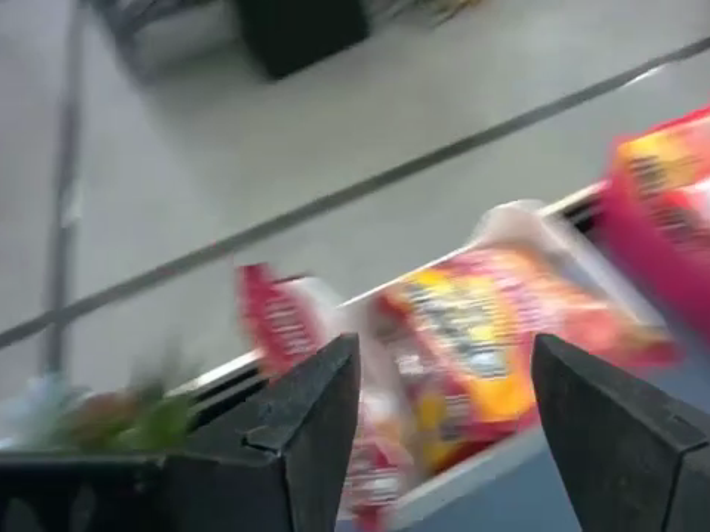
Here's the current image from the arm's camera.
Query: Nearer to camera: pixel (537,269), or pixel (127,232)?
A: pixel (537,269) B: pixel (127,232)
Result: A
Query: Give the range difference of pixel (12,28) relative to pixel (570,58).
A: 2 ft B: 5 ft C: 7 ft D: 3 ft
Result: B
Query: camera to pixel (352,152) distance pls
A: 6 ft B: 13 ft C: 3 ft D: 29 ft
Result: A
